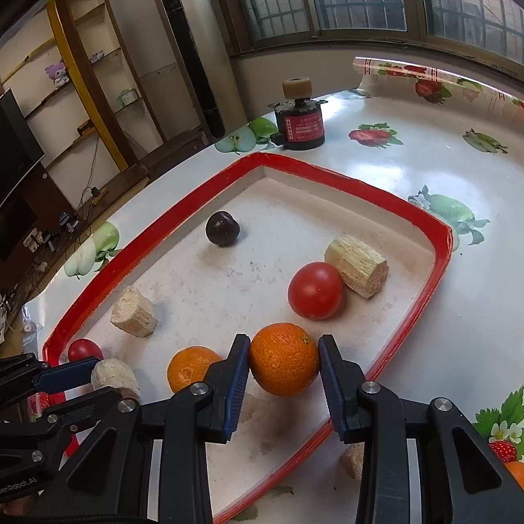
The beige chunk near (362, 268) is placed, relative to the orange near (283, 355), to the right in this shot.
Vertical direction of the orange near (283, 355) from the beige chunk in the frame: down
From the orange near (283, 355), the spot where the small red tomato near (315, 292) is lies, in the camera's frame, 1.7 centimeters to the right, 2.6 centimeters up and 2.9 centimeters forward.
